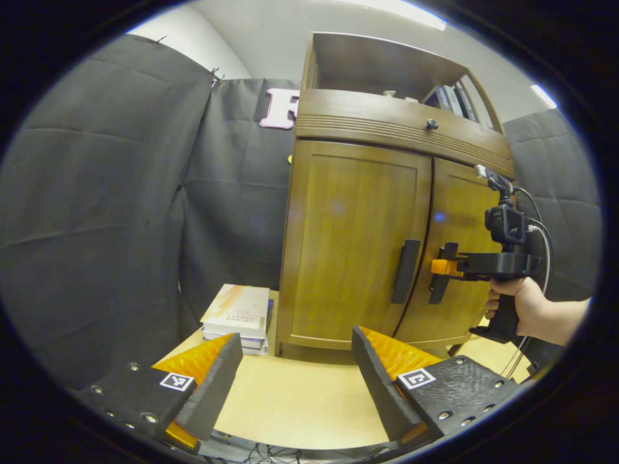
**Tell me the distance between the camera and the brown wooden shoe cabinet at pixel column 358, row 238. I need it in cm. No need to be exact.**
41 centimetres

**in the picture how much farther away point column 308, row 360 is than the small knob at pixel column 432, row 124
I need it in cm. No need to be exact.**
18 centimetres

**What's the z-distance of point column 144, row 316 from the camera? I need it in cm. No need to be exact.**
58 centimetres

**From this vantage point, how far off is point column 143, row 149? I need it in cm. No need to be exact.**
55 centimetres

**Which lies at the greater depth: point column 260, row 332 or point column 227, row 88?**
point column 227, row 88

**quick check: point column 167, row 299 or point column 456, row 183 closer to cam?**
point column 456, row 183

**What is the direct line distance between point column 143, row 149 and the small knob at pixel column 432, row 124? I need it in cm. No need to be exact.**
94 centimetres

